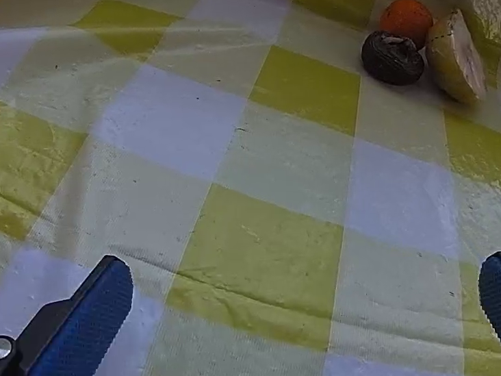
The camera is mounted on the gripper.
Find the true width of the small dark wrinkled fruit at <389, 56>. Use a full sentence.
The width of the small dark wrinkled fruit at <389, 56> is 0.042 meters.
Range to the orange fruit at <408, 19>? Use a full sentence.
In this image, the depth of the orange fruit at <408, 19> is roughly 0.273 meters.
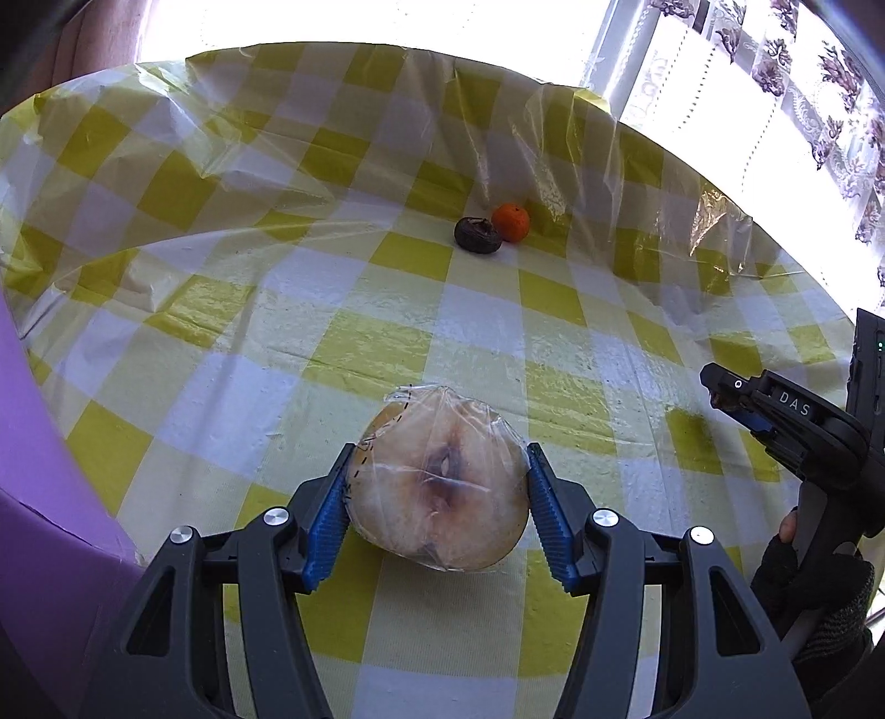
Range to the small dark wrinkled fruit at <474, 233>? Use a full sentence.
In this image, the depth of the small dark wrinkled fruit at <474, 233> is roughly 0.270 meters.
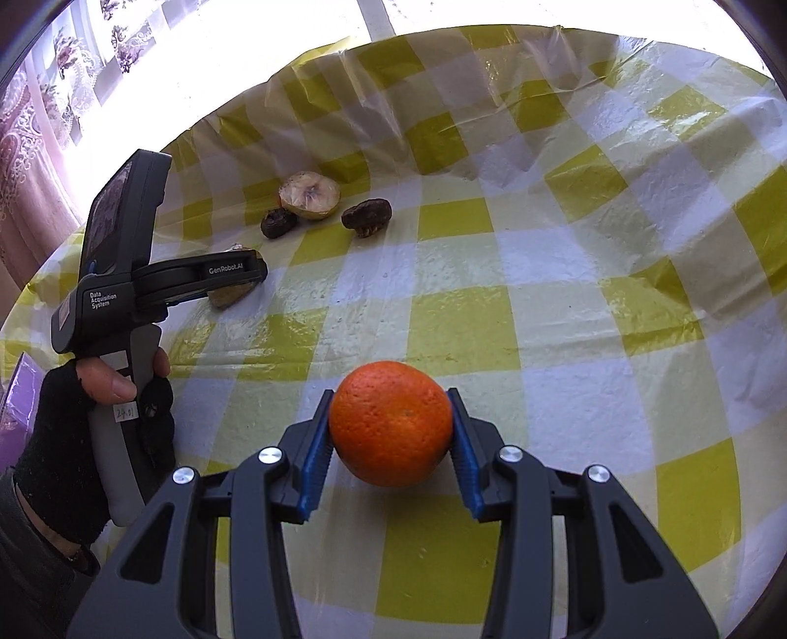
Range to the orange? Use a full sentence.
In this image, the depth of the orange is roughly 0.090 meters.
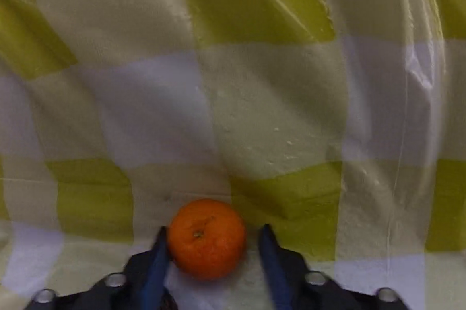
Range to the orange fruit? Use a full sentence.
In this image, the depth of the orange fruit is roughly 0.099 meters.
